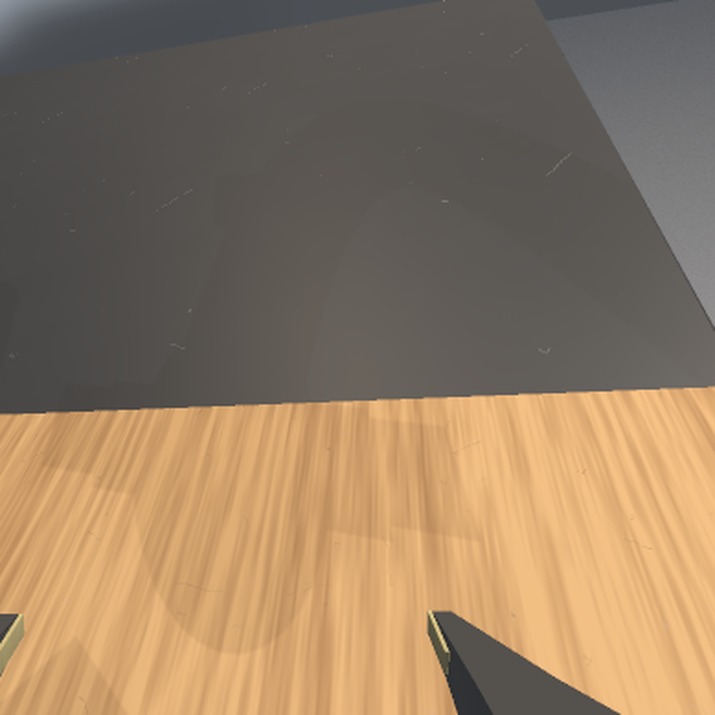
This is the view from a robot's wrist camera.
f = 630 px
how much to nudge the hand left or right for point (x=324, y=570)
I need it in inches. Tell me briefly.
Estimate: 1.2 in to the right.
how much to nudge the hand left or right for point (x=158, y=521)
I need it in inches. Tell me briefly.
Estimate: 1.3 in to the left.
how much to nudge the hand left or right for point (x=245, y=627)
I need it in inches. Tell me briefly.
Estimate: 0.1 in to the right.
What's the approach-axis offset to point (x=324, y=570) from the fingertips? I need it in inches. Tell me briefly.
2.5 in or so.
